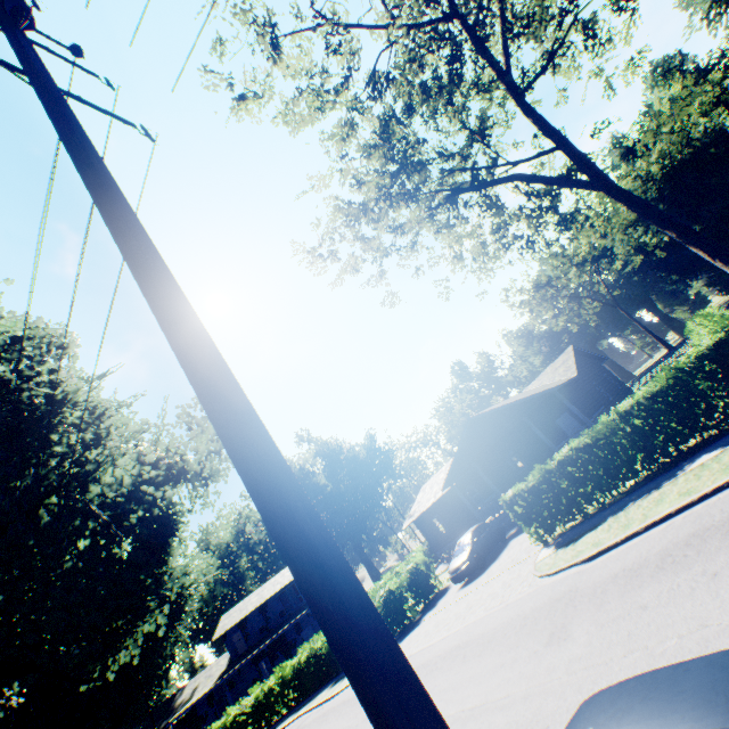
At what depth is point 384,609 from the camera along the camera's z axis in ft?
69.2

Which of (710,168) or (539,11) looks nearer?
(539,11)

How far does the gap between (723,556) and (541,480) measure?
789cm

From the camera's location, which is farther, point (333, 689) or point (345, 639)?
point (333, 689)

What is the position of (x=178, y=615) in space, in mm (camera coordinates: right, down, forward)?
(-27623, 37252, 54062)

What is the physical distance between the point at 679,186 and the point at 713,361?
39.6m

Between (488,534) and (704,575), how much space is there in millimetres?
16210

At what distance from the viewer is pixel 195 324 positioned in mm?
2025

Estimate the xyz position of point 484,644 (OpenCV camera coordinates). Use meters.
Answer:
(3.27, 7.60, 9.91)

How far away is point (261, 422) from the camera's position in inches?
69.9

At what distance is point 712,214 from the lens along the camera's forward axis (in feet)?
124

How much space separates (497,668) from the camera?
26.9 feet

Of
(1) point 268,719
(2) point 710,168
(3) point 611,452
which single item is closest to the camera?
(3) point 611,452

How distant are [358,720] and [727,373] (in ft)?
51.3

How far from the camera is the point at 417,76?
15.3 meters

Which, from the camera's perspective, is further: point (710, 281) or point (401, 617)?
point (710, 281)

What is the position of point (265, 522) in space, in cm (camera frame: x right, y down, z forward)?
(-42, 67, 154)

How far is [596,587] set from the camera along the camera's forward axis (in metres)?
8.19

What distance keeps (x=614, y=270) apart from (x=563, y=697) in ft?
236

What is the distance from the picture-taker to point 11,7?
3.99 m

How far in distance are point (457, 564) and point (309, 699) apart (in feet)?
41.7

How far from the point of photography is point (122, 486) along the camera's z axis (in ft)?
45.3

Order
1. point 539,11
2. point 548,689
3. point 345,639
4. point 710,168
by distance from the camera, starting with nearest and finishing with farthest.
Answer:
1. point 345,639
2. point 548,689
3. point 539,11
4. point 710,168
